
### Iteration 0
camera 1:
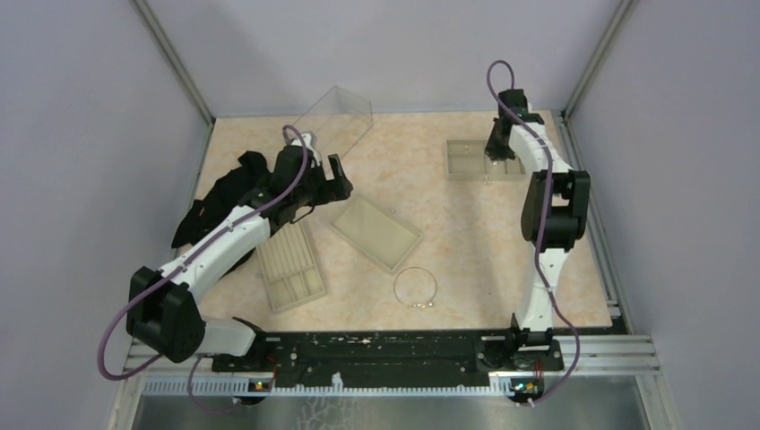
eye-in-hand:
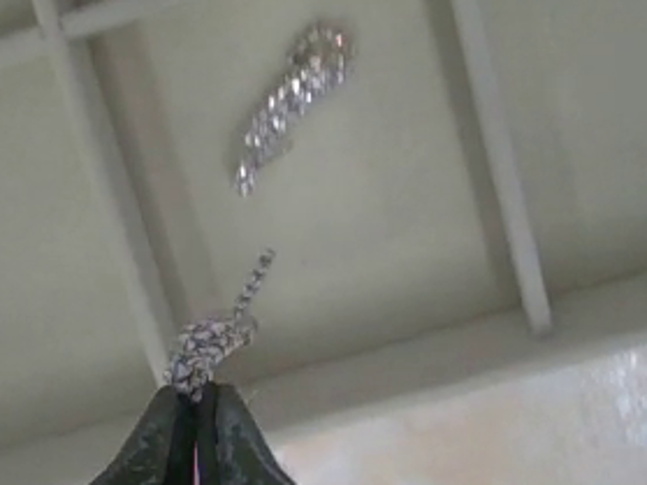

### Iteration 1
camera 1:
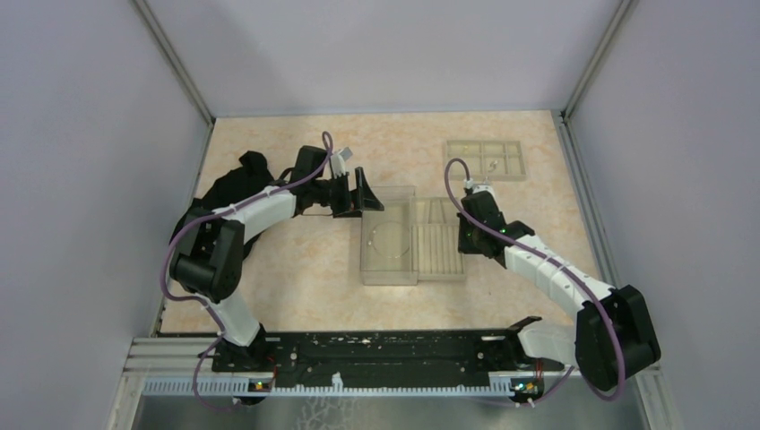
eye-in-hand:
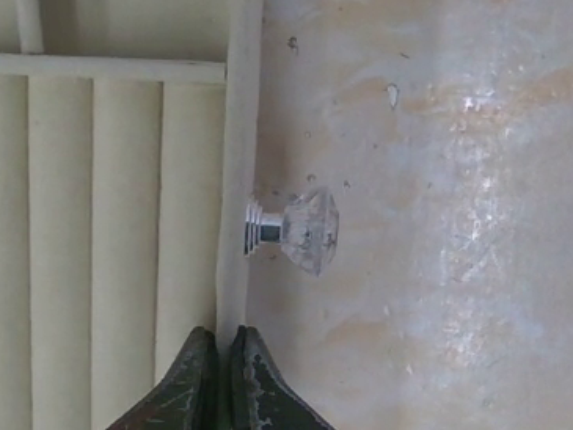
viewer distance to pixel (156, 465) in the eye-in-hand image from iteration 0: 0.107 metres
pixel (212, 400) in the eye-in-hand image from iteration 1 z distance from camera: 0.100 metres
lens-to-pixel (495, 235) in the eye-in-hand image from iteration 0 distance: 0.205 metres
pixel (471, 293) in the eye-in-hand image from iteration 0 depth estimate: 0.208 metres
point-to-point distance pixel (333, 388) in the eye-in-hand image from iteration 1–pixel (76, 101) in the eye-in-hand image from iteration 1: 0.113 metres
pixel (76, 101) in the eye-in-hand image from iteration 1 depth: 0.180 metres
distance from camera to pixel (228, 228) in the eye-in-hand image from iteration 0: 0.205 metres
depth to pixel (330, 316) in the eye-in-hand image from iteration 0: 0.210 metres
